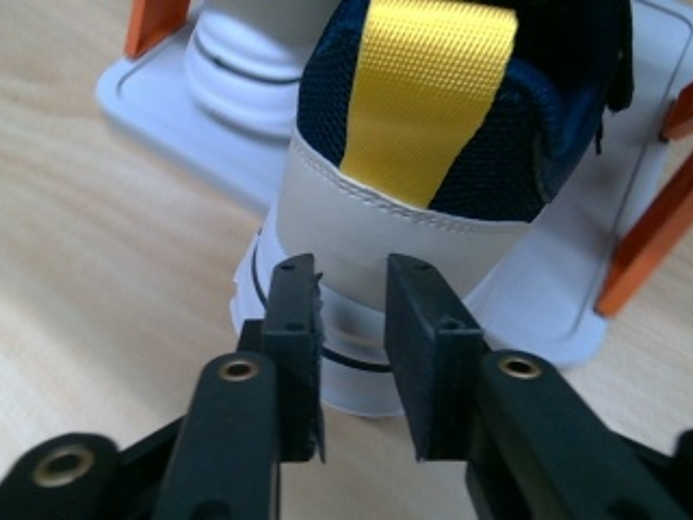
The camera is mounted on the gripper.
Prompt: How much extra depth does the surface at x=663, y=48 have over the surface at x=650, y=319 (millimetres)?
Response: Close to 79 mm.

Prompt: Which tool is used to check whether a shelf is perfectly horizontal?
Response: A spirit level

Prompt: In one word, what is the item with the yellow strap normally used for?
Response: Walking

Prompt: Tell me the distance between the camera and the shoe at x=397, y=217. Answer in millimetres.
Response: Depth: 97 mm.

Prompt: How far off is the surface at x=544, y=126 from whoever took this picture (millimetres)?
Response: It's about 104 mm away.

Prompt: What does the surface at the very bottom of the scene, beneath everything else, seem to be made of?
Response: It seems to be made of light-coloured wood.

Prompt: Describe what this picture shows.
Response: A black gripper is positioned at the heel of a navy and white shoe with a yellow strap, which sits on a pale rack with orange parts beside another shoe.

